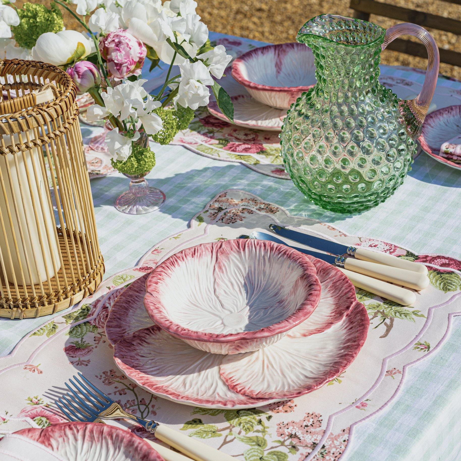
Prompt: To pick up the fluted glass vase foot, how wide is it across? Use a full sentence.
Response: Measured across, the fluted glass vase foot comes to 6.3 centimeters.

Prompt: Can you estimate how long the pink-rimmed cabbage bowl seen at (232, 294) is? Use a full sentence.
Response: The real-world length of the pink-rimmed cabbage bowl seen at (232, 294) comes to approximately 18.1 centimeters.

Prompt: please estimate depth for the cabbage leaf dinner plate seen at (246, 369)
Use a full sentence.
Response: Along the camera's viewing axis, the cabbage leaf dinner plate seen at (246, 369) is 81.4 centimeters out.

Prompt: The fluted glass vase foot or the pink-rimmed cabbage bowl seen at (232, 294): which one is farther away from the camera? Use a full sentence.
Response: Of the fluted glass vase foot and the pink-rimmed cabbage bowl seen at (232, 294), the one sitting further away is the fluted glass vase foot.

